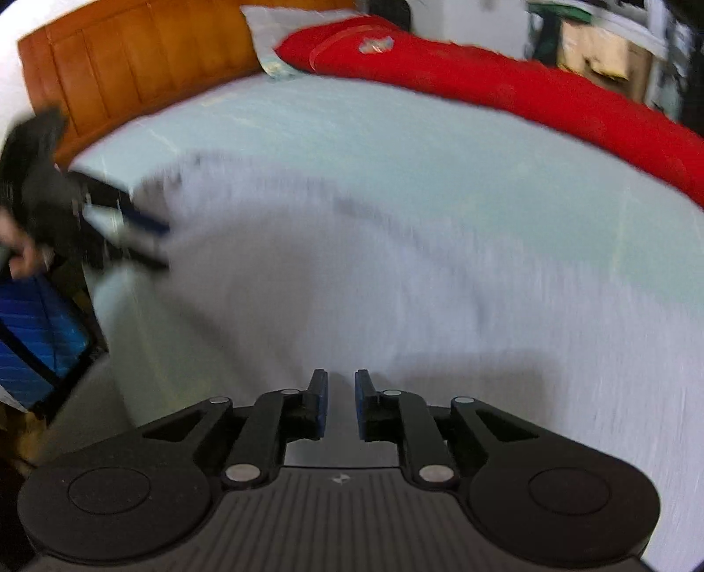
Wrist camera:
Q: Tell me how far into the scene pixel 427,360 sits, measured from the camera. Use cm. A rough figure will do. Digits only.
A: 19
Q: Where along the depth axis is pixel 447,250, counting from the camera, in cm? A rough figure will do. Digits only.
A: 25
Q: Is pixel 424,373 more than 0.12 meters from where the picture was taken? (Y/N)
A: Y
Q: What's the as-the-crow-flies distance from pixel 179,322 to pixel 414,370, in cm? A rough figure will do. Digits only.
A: 18
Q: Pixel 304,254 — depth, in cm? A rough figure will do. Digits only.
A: 26
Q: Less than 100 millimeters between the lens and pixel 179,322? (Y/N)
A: N
